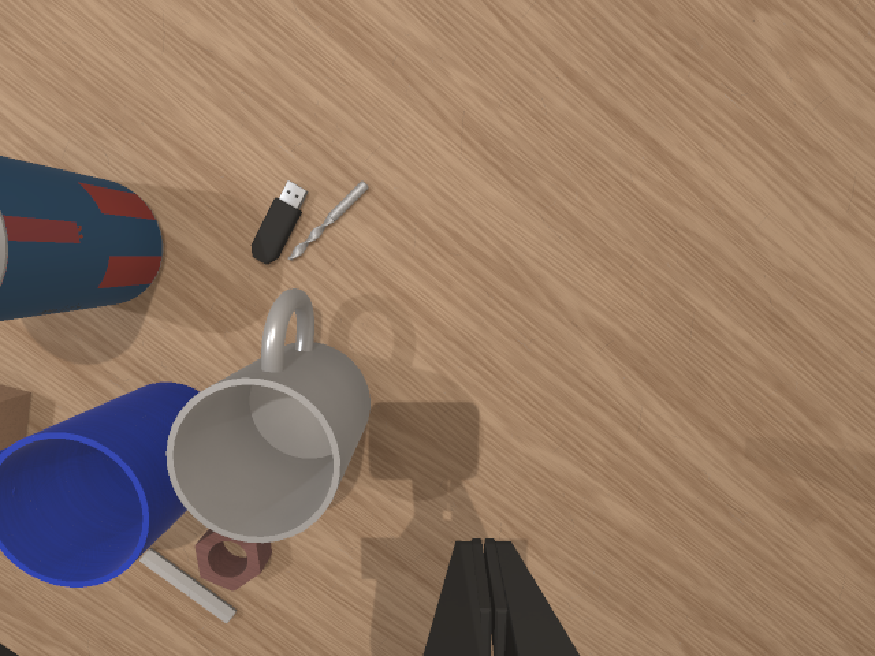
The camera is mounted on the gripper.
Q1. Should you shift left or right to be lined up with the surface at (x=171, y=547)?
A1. The answer is left.

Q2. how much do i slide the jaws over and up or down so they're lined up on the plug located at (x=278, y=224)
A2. Shift 10.4 cm left and 9.1 cm up.

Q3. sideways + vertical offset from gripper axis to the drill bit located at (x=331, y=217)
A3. Slide 7.4 cm left and 9.5 cm up.

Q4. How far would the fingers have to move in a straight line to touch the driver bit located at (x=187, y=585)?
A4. The fingertips are 28.8 cm from the driver bit located at (x=187, y=585).

